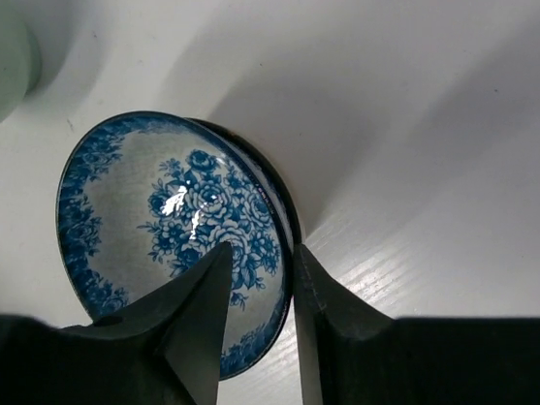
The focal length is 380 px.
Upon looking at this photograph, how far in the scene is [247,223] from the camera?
7.54 inches

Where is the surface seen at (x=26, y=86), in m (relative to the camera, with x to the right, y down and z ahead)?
(-0.154, -0.073, 0.242)

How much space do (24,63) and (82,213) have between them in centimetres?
11.3

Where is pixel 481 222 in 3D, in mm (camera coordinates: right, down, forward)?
(107, 10, 190)

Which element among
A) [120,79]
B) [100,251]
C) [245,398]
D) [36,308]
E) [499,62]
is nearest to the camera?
[499,62]

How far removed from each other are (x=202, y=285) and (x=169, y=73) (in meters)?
0.170

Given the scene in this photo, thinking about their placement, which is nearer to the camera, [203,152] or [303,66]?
[203,152]

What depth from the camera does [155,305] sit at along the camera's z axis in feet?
0.278

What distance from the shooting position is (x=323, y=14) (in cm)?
19.3

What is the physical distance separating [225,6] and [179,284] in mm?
169

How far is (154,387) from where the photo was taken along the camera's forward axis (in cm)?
6.0

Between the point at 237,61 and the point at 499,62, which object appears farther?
the point at 237,61

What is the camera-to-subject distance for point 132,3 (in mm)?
227

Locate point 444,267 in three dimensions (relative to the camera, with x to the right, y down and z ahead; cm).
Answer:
(9.3, 3.5, 20.1)

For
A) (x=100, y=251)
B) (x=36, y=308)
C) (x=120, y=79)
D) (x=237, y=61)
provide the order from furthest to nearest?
(x=36, y=308) > (x=120, y=79) > (x=237, y=61) > (x=100, y=251)

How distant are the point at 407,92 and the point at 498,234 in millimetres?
85

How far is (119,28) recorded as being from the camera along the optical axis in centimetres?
23.3

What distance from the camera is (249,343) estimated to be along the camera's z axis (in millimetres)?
164

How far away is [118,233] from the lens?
0.656ft

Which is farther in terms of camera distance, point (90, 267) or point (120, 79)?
point (120, 79)

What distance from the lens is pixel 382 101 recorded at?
0.633ft

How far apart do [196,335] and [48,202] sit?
0.250 meters

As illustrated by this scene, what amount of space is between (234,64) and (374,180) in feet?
0.332
